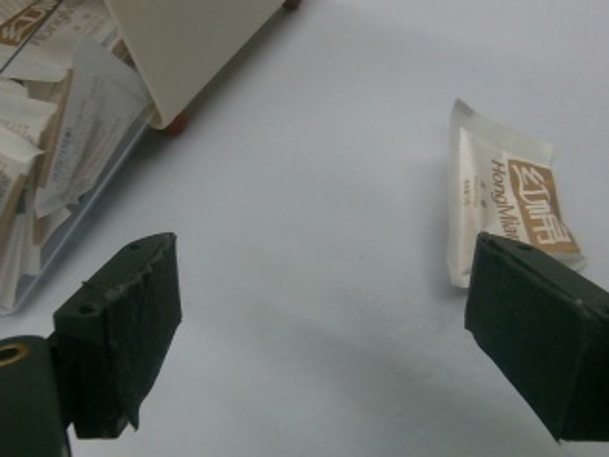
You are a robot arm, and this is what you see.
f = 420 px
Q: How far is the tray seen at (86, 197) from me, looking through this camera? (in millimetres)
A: Somewhere near 161 mm.
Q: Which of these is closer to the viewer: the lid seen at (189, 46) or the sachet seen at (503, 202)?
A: The sachet is closer to the camera.
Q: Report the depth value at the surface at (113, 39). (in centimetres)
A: It's 15.5 cm away.
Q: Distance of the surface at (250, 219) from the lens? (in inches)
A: Around 6.6 in.
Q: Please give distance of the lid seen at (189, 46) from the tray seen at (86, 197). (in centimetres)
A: I get 7.8 cm.
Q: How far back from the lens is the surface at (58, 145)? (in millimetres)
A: It's 141 mm away.
